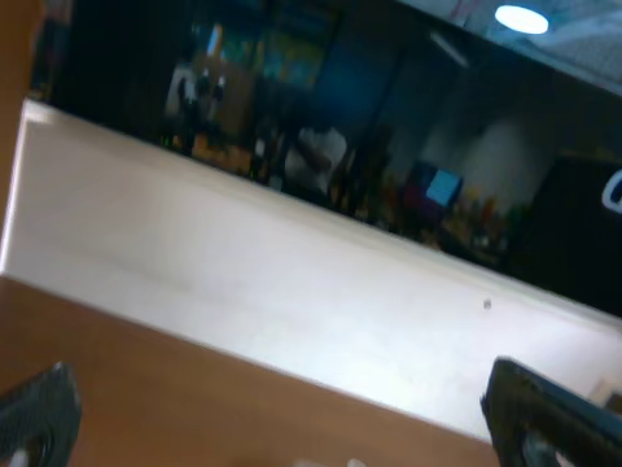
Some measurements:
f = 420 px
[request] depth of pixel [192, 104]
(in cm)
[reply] That's 84.5 centimeters.
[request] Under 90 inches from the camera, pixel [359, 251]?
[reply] Yes
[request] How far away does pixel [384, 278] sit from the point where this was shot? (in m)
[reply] 0.932 meters, roughly.
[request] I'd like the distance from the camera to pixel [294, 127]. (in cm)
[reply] Pixel [294, 127] sits about 86.5 centimeters away.
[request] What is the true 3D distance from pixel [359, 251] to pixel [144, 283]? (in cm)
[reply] roughly 48.2 centimeters
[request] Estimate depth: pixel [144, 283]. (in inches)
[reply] Looks like 36.3 inches.
